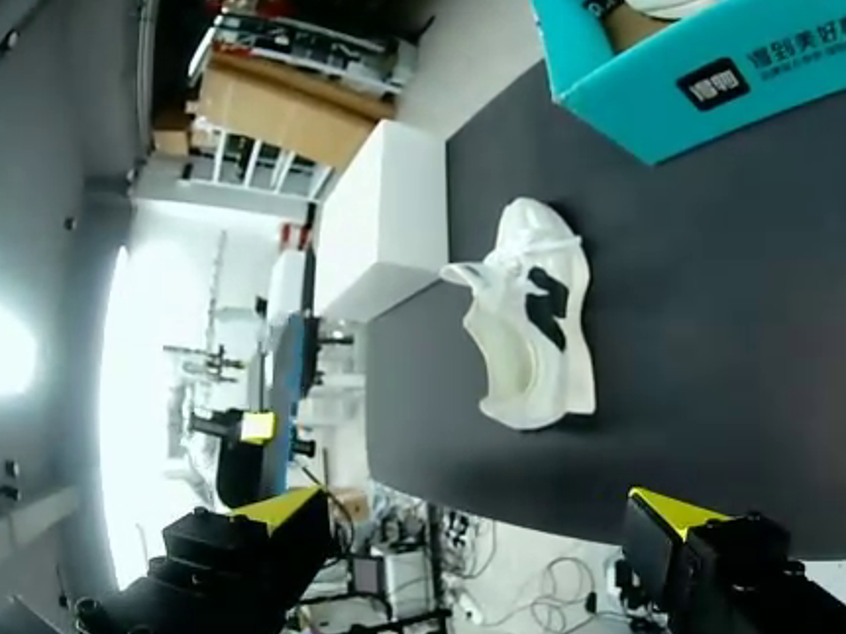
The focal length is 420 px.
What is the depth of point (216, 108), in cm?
262.7
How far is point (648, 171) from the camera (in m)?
0.408
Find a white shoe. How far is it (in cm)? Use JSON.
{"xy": [523, 322], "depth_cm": 42.9}
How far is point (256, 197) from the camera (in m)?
4.287
